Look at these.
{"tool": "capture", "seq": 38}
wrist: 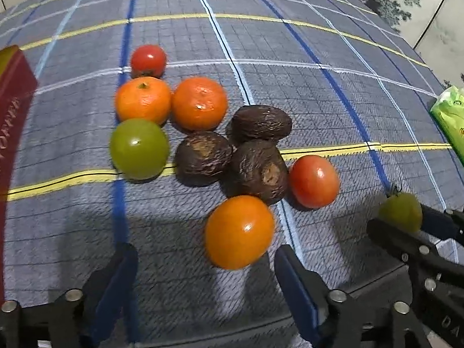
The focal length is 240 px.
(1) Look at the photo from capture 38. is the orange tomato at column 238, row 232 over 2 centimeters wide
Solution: yes
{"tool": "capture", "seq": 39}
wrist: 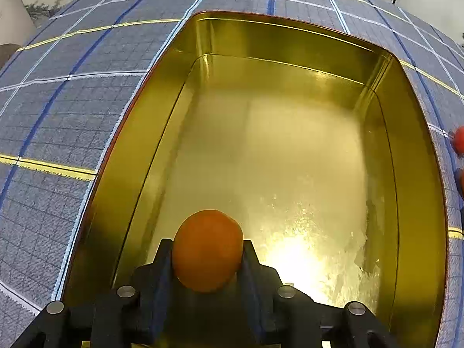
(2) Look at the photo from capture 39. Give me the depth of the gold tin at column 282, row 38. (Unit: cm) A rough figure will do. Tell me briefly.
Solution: Estimated at 16 centimeters.
